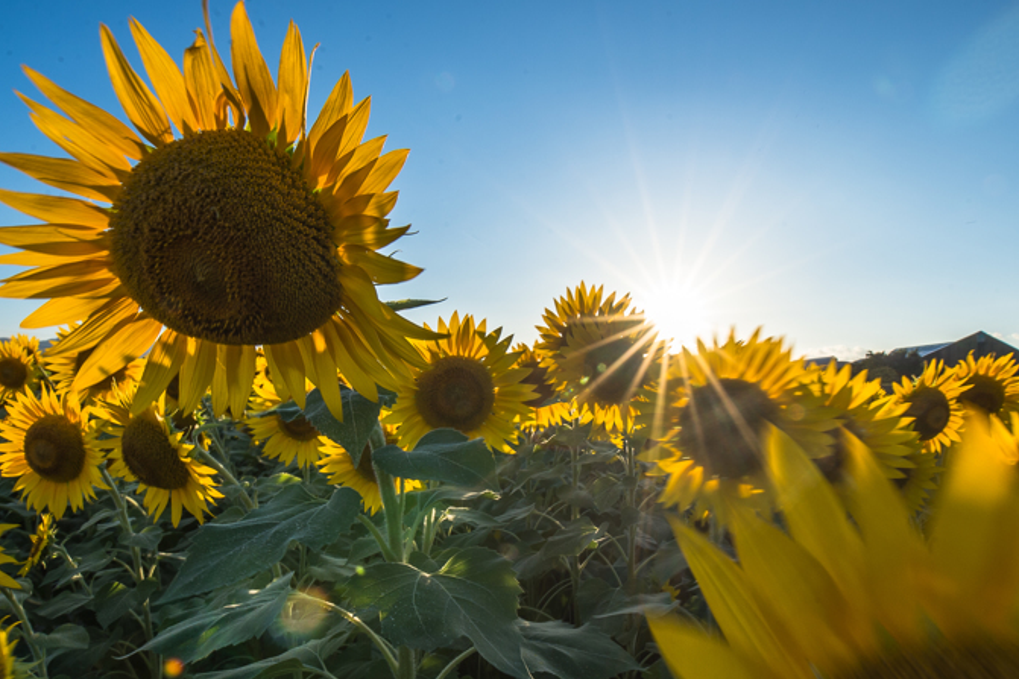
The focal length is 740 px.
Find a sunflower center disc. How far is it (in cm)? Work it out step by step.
Location: (225, 243)
Edge pixels: (129, 178), (334, 312)
Span in pixels = sqrt((334 - 129)^2 + (312 - 178)^2) = 245 px
Actual span: about 15.3 cm
Distance from the camera = focal length * actual span / span in pixels = 740 * 15.3 / 245 = 46.2 cm
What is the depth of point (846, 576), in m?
0.218
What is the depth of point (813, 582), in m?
0.217
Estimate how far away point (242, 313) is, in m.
0.468
